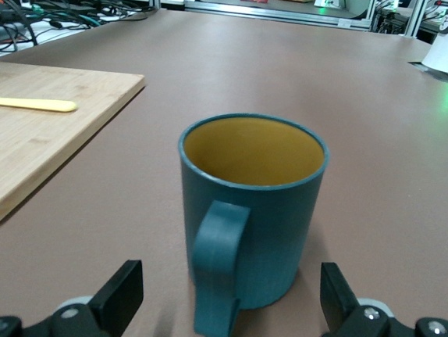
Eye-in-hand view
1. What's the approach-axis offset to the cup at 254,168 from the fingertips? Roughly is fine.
0.06 m
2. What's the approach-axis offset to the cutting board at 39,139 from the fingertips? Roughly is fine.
0.14 m
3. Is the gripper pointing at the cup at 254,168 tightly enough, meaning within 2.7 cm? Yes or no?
No
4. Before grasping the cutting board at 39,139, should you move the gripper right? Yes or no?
No
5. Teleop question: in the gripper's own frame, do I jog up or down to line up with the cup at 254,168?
Up
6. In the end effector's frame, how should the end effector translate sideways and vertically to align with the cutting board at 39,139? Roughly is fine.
0.20 m left, 0.06 m up
